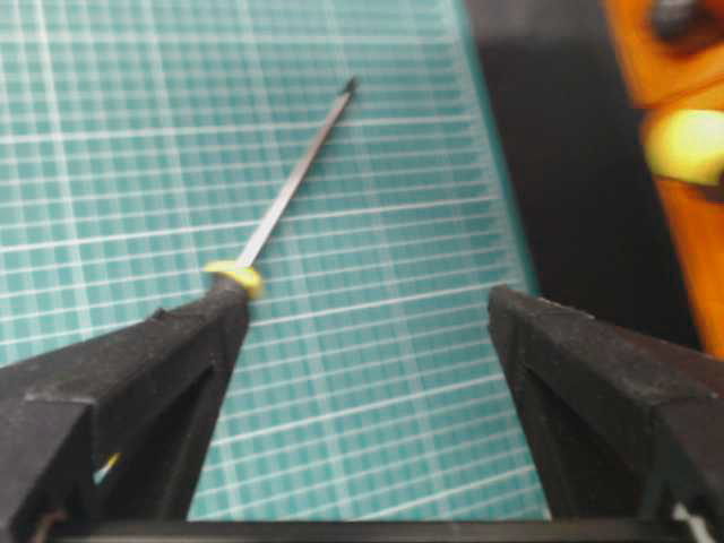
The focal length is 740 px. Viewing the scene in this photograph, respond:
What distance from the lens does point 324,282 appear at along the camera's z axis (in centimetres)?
34.6

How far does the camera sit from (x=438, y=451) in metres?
0.35

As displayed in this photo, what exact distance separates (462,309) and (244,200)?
4.81 inches

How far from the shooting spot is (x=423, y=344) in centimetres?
36.0

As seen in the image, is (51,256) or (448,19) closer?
(51,256)

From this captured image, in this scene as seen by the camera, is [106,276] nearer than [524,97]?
Yes

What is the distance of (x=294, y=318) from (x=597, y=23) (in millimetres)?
279

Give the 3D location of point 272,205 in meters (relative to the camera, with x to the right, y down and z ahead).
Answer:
(-0.040, -0.036, 0.343)

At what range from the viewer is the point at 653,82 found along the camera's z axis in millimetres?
266

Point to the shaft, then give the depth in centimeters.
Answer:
(294,181), 34.8 centimeters

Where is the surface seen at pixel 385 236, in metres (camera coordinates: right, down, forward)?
(0.014, -0.022, 0.365)

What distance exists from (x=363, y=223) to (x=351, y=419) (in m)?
0.10

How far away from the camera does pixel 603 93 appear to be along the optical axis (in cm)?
45.0

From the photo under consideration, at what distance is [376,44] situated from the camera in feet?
1.28

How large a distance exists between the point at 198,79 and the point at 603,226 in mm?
243

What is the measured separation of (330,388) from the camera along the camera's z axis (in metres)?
0.34

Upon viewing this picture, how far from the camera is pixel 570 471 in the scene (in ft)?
0.41
